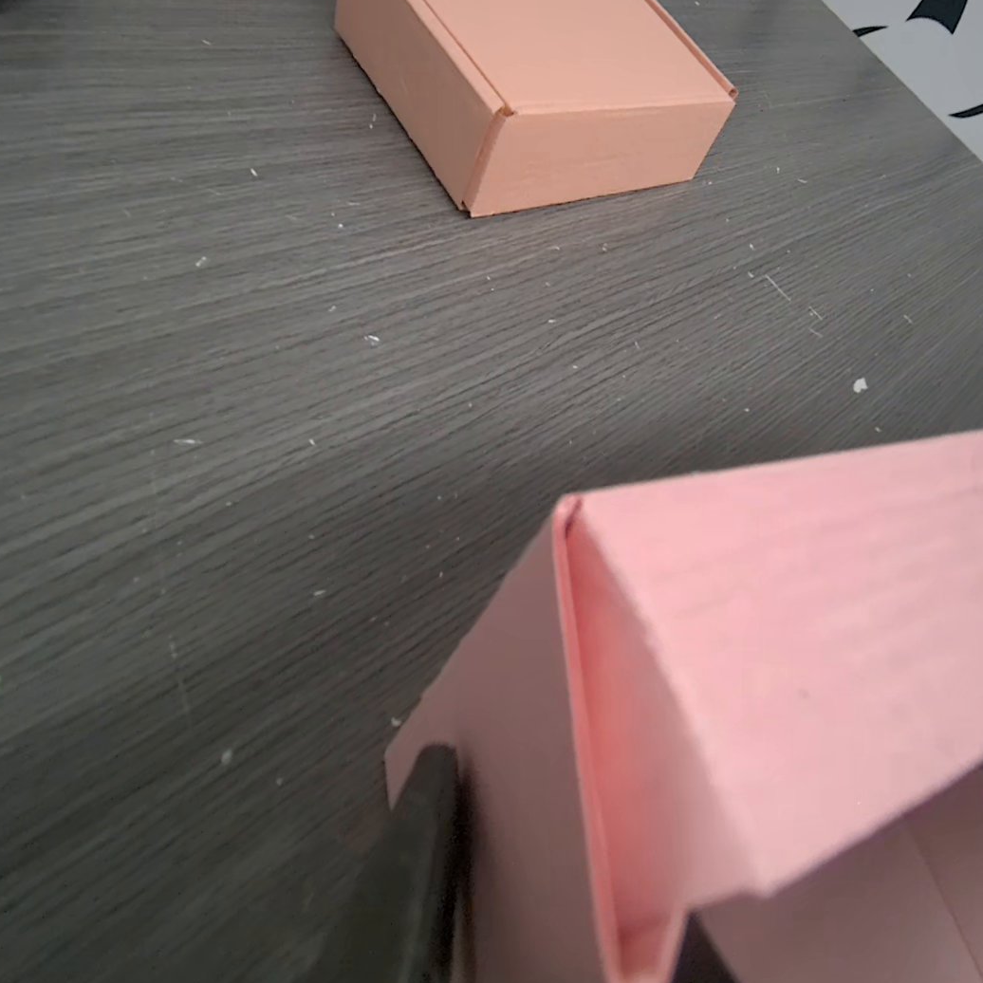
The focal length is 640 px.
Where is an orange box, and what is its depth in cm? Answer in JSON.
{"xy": [549, 89], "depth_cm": 23.2}
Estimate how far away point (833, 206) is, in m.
0.377
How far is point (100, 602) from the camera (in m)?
0.137
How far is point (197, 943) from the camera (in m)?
0.117
